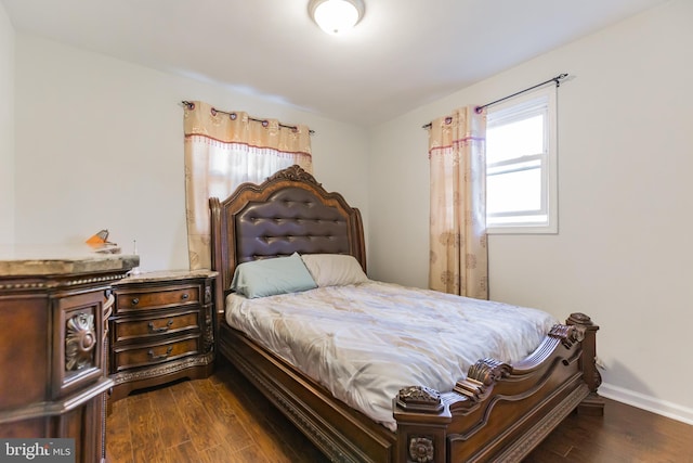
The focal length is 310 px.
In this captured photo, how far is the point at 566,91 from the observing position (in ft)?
7.51

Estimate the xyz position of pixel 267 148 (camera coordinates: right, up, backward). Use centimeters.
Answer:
(-81, 85, -315)

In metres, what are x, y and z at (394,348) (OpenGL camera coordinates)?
(0.21, -0.50, -1.31)

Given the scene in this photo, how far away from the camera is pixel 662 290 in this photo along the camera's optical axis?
1904mm

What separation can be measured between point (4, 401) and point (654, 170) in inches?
117

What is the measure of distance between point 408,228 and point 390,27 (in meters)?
2.00

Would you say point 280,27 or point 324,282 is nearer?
point 280,27

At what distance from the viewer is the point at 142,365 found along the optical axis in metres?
2.14

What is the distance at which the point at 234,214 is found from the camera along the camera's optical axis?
2842mm

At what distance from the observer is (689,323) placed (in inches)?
71.6

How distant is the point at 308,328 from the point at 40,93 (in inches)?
99.4

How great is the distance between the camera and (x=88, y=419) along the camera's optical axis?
0.67 metres

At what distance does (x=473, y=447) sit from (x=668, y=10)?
8.90 feet

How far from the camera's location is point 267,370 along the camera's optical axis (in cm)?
184

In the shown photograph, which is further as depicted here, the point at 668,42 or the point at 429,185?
the point at 429,185

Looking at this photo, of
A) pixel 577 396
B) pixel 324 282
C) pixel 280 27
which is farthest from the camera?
pixel 324 282

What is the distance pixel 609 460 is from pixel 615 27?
260 centimetres

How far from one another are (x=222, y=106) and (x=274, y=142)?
1.88 ft

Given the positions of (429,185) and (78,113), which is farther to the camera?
(429,185)

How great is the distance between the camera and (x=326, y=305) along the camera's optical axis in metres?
2.18

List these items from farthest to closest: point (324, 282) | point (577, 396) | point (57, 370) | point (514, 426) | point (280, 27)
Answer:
point (324, 282), point (280, 27), point (577, 396), point (514, 426), point (57, 370)

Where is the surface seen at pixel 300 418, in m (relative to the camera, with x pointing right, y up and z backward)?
(-0.23, -0.91, -1.50)

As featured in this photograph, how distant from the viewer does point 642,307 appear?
1975mm
